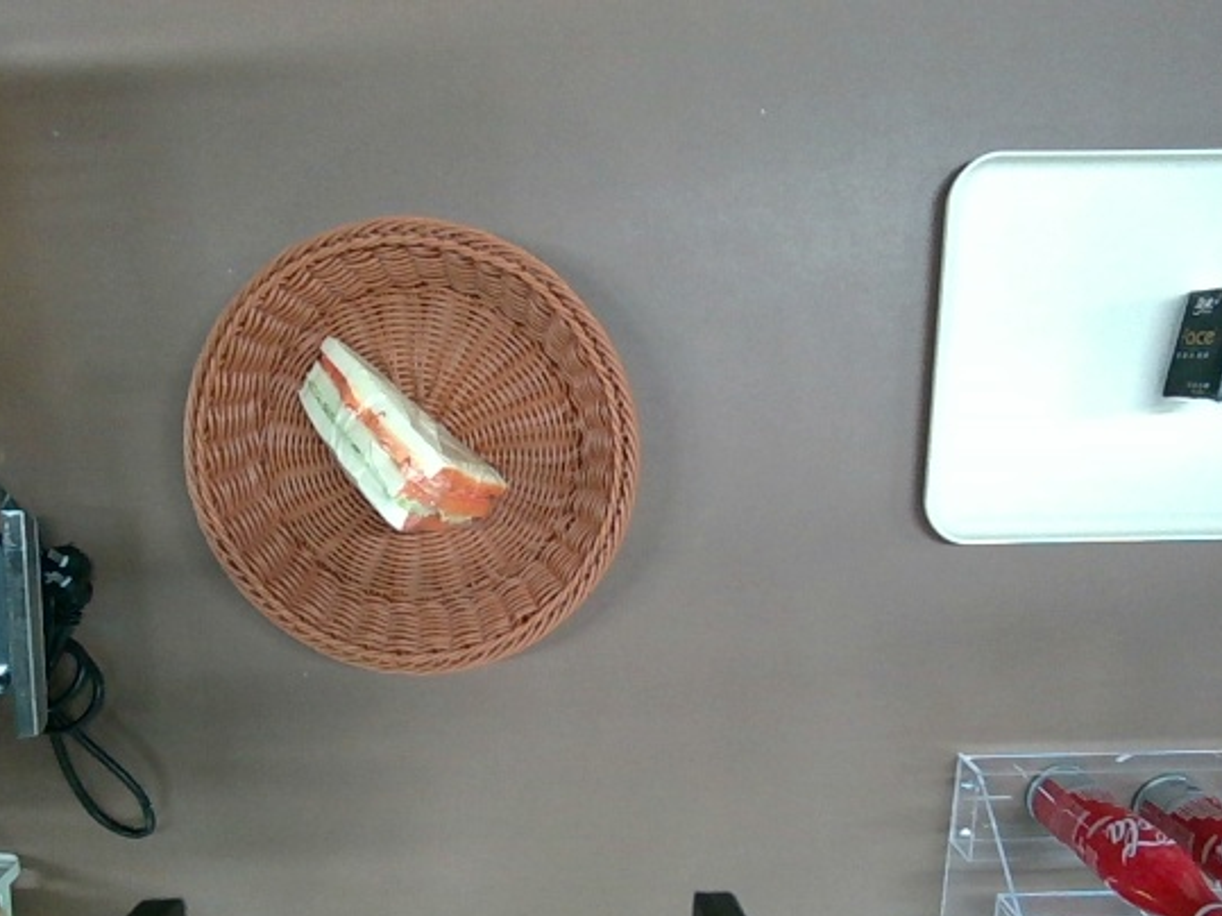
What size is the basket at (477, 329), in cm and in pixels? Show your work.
Real span ≈ 29.3 cm
Edge pixels: (249, 283), (574, 608)
Span in pixels = sqrt((574 - 249)^2 + (608 - 283)^2) = 460 px
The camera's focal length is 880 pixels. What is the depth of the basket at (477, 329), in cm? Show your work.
Distance = focal length * real span / span in pixels = 880 * 29.3 / 460 = 56.1 cm
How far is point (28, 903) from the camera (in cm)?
69.1
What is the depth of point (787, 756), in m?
0.676
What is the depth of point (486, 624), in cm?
60.8
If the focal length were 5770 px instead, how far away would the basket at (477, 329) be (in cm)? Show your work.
Distance = focal length * real span / span in pixels = 5770 * 29.3 / 460 = 367.5 cm
